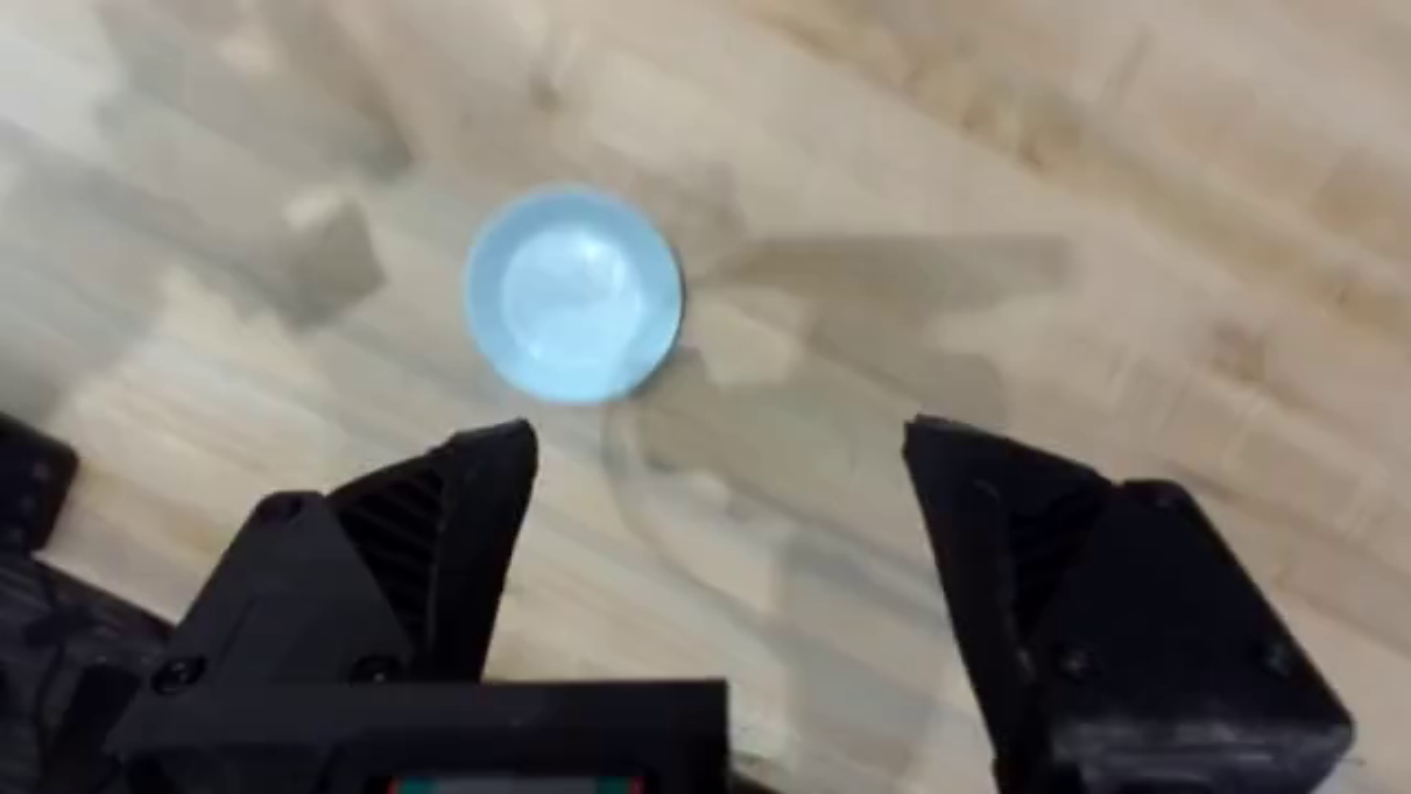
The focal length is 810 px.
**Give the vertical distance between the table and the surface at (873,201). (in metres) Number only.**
0.000

